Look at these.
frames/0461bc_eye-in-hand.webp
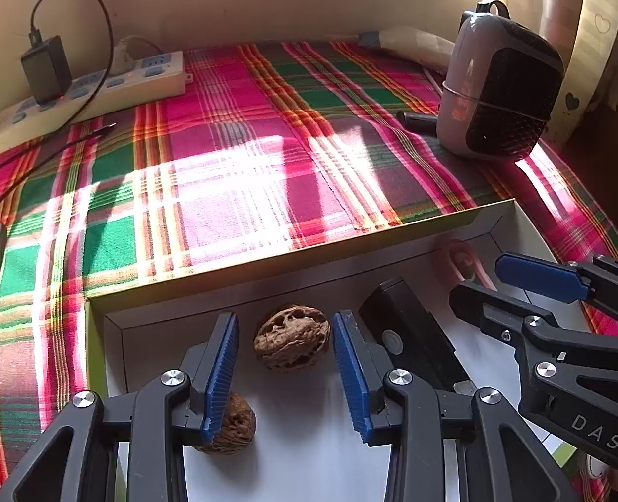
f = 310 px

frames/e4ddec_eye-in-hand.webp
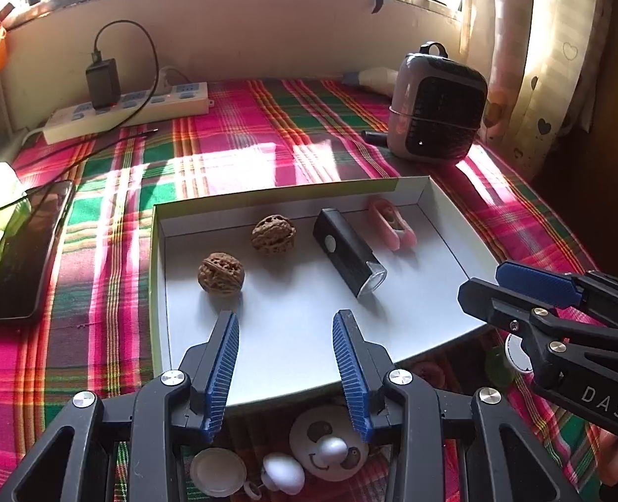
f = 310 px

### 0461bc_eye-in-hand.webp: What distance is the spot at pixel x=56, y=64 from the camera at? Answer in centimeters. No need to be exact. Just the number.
18

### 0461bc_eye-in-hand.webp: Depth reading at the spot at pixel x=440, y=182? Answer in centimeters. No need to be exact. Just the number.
22

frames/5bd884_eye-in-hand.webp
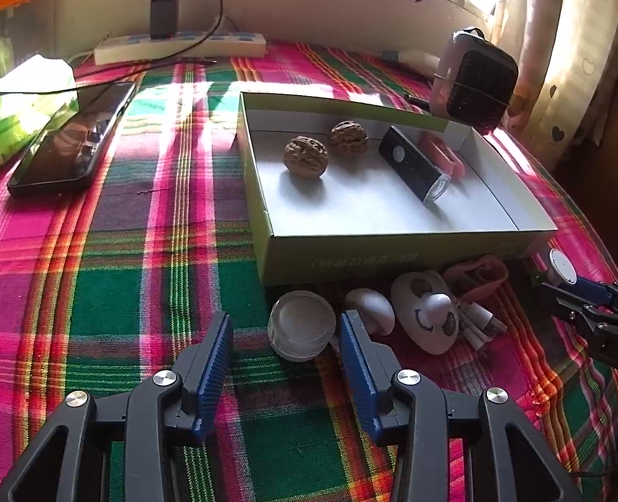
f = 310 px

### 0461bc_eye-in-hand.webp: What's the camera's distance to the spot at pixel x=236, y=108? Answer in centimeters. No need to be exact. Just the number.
25

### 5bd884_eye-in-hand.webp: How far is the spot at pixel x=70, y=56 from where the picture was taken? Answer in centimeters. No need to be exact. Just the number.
33

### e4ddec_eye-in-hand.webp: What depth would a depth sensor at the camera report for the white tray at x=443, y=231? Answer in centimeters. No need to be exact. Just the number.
26

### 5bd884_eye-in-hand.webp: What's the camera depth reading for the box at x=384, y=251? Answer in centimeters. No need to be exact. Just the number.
14

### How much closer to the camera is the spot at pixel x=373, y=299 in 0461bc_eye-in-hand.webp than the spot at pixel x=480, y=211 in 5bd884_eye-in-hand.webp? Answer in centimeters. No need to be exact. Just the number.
10

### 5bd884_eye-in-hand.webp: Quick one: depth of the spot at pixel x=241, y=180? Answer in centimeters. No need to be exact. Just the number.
19

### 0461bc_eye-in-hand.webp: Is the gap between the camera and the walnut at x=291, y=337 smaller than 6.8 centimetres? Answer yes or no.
No.

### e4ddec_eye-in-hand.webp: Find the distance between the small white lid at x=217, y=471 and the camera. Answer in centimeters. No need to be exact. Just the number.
12

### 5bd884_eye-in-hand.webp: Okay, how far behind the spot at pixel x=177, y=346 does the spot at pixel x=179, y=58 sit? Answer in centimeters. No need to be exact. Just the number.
21

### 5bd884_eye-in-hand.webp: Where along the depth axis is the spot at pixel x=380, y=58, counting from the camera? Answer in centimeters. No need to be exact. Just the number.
53

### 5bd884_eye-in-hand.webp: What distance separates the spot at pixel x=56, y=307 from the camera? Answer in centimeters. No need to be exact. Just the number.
11

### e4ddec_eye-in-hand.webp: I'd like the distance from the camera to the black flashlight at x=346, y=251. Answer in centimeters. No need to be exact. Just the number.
21

